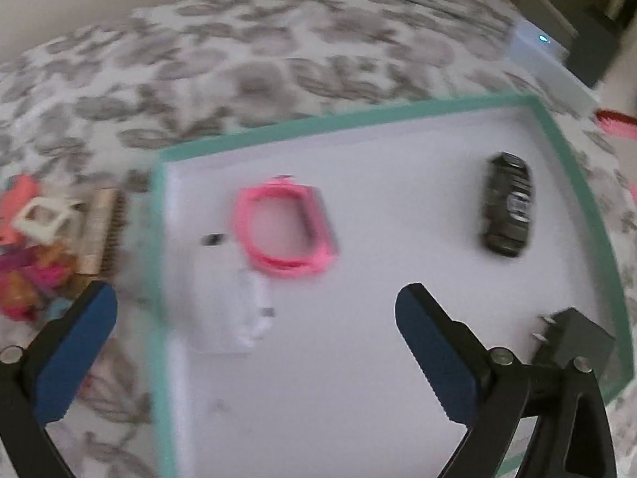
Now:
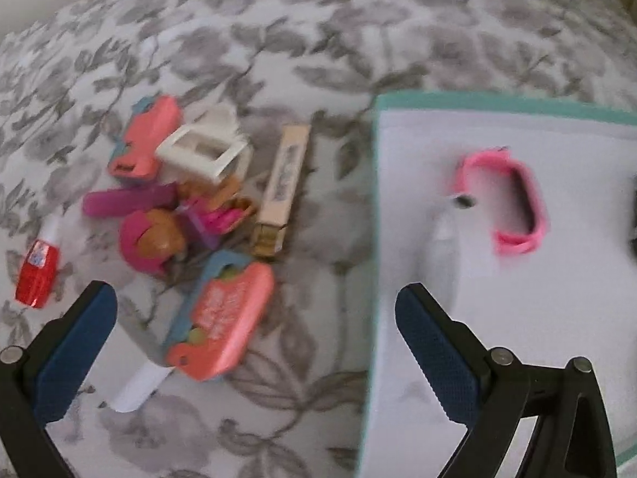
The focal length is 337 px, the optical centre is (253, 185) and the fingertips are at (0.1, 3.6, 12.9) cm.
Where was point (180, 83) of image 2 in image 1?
[39, 158]
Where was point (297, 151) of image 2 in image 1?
[101, 212]
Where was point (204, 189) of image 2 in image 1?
[42, 251]
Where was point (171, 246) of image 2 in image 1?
[25, 299]
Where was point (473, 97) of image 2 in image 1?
[259, 131]
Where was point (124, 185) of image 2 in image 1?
[4, 252]
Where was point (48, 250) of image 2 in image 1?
out of view
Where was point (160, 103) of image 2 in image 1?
[20, 180]
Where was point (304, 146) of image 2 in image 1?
[109, 206]
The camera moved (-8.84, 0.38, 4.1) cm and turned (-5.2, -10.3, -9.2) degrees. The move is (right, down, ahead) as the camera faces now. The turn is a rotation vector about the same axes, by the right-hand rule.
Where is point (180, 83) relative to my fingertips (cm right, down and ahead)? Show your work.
In image 1: (39, 158)
Lens distortion: too large to triangulate
Depth ≈ 27.0 cm
Right of the camera ≈ -6.1 cm
Down from the camera ≈ -8.6 cm
From the fingertips = (right, down, depth) - fingertips = (-6.1, -8.6, 27.0) - (0.1, 3.6, 12.9) = (-6.2, -12.2, 14.1) cm
Between the fingers? no
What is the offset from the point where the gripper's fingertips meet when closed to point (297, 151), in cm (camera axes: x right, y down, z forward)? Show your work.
In image 1: (101, 212)
Lens distortion: too large to triangulate
Depth ≈ 19.1 cm
Right of the camera = (x - centre x) × depth / focal length = (297 - 253) × 19.1 / 337 = 2.5 cm
Down from the camera = (y - centre y) × depth / focal length = (151 - 185) × 19.1 / 337 = -1.9 cm
From the fingertips = (right, down, depth) - fingertips = (2.5, -1.9, 19.1) - (0.1, 3.6, 12.9) = (2.4, -5.5, 6.2) cm
Between the fingers? no
